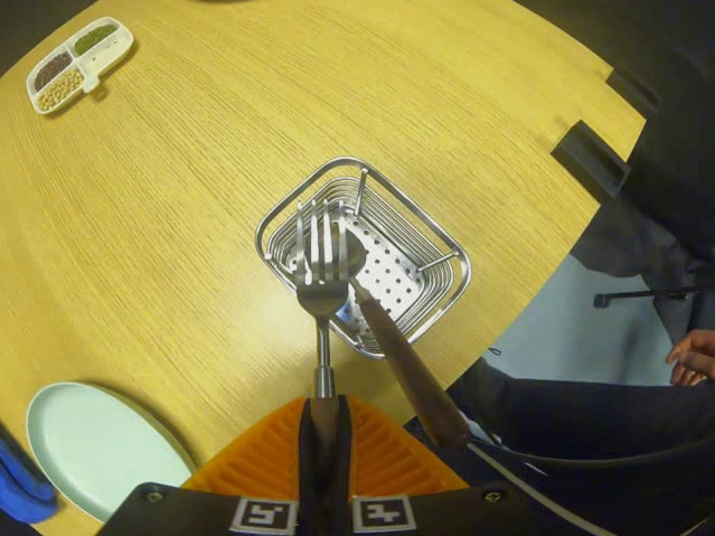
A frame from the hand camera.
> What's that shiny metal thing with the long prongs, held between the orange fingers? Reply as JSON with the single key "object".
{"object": "fork"}
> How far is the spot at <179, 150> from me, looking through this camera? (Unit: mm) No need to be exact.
283
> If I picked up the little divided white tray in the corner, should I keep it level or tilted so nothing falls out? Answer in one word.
Level
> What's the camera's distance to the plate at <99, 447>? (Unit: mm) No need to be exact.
222
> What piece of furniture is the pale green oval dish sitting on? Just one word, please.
Table
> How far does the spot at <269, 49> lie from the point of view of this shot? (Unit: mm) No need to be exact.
306
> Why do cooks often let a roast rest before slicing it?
Resting helps the meat hold on to its juices, so less runs out when it is cut.
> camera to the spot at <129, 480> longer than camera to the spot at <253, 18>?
no
